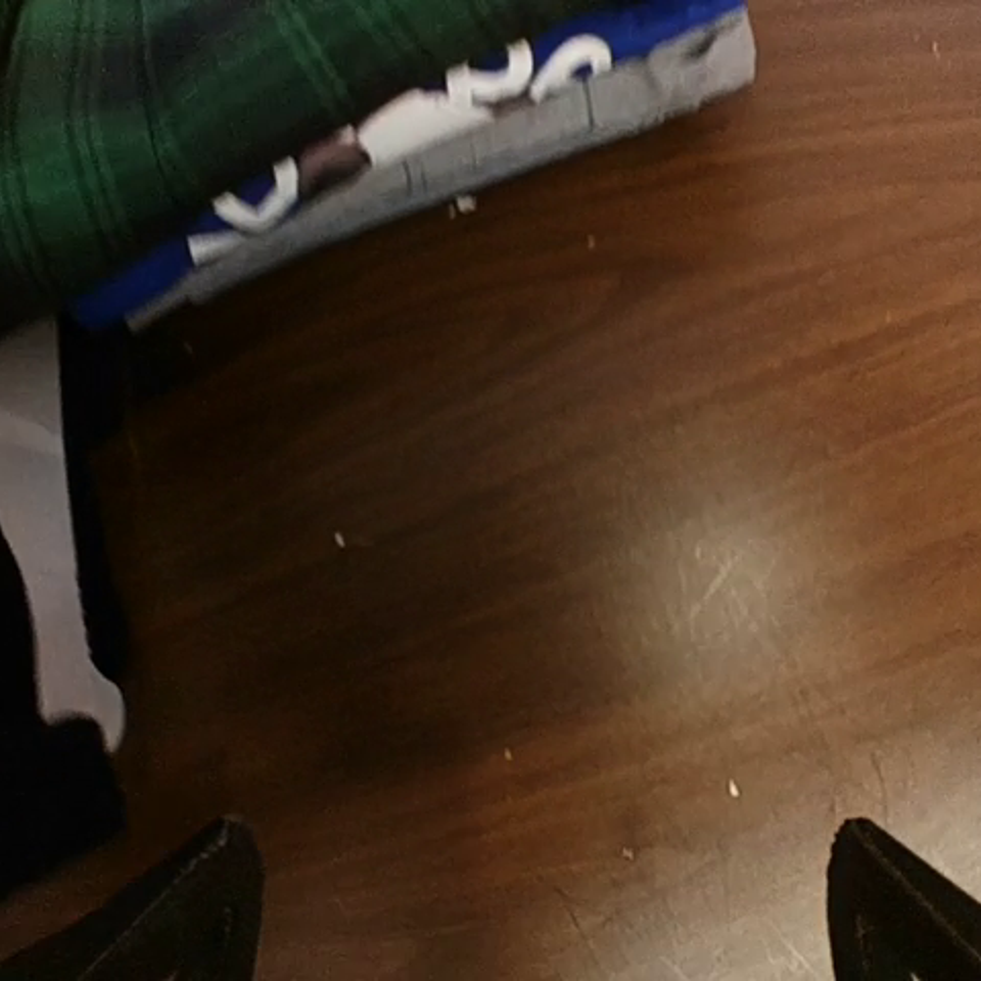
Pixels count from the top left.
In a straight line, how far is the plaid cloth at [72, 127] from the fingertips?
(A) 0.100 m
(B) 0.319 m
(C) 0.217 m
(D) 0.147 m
C
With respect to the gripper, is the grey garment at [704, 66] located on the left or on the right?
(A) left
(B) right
B
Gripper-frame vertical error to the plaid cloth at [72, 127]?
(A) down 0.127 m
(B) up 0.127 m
B
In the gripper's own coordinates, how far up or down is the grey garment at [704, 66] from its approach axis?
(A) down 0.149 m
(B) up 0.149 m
B
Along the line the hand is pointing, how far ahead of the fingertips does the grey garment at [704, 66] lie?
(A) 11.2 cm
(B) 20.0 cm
B
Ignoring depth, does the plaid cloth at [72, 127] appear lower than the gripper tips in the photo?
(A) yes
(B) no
B
